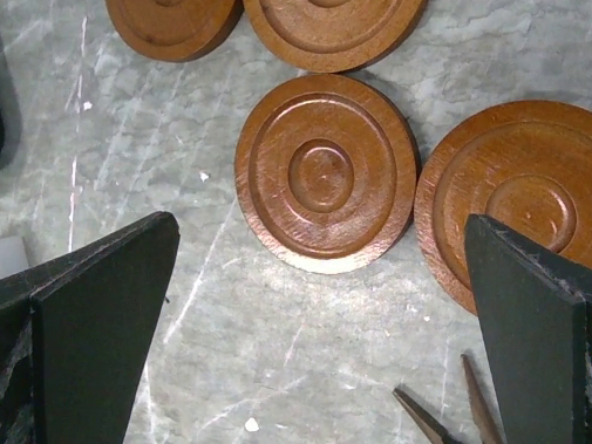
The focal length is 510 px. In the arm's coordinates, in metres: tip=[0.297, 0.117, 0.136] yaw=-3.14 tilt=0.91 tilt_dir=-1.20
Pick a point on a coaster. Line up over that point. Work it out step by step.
Coaster: pixel (536, 163)
Spot straight below the gripper: (427, 190)
Error right in the picture: about 0.050 m
Error up in the picture: about 0.014 m
Picture right, in the arm's axes = (cos(yaw), sin(yaw)) = (cos(-3.14), sin(-3.14)) = (-1.000, -0.002)
Picture up, in the arm's axes = (-sin(yaw), cos(yaw)) = (0.002, -1.000)
Move = error right * picture right + error up * picture up = 0.050 * (-1.000, -0.002) + 0.014 * (0.002, -1.000) = (-0.050, -0.014) m
Goal = tip + move = (0.297, 0.117) + (-0.050, -0.014) = (0.247, 0.103) m
Distance to move = sqrt((-0.050)^2 + (-0.014)^2) = 0.052 m
Lined up already (within 0.02 m)? 0.052 >= 0.02, so no
